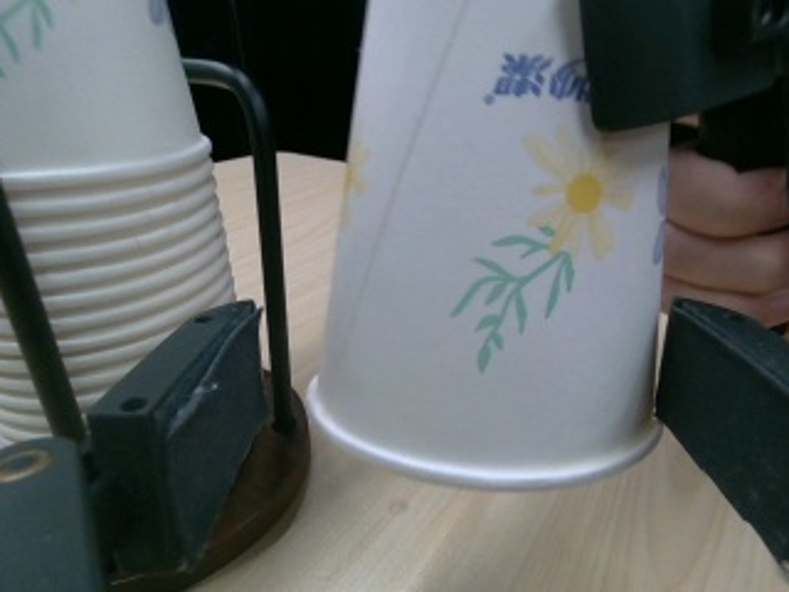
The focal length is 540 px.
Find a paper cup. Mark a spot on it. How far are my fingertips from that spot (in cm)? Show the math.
Where the fingertips would meet: pixel (455, 331), depth ≈ 11.4 cm
Paper cup: pixel (484, 383), depth ≈ 8.1 cm
Forward = object depth - fingertip depth = 8.1 - 11.4 = -3.3 cm
Right of the fingertips ≈ 0.2 cm
Down from the fingertips ≈ 0.6 cm
Total distance = √(forward² + right² + down²) = √((-3.3)² + 0.2² + 0.6²) = 3.4 cm
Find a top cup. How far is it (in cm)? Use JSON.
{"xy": [62, 67], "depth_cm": 10.7}
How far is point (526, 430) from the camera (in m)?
0.083
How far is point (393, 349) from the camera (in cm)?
8.4
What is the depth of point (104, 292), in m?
0.123
